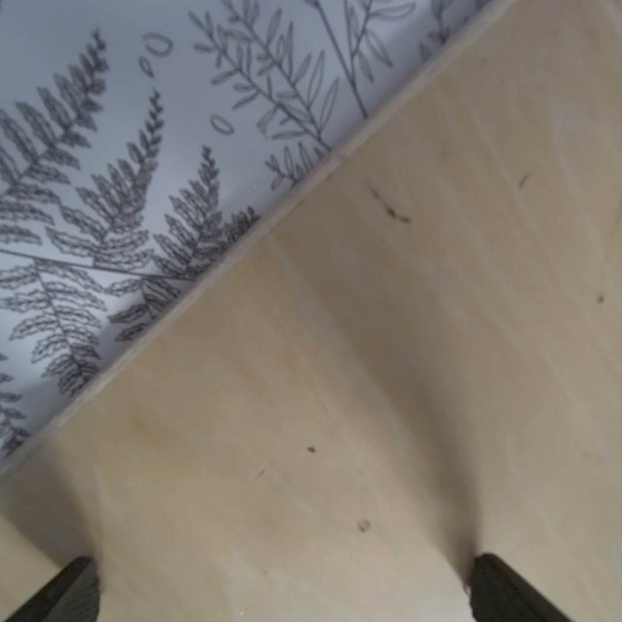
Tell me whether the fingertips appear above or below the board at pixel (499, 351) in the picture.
below

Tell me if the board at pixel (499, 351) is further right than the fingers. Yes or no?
yes

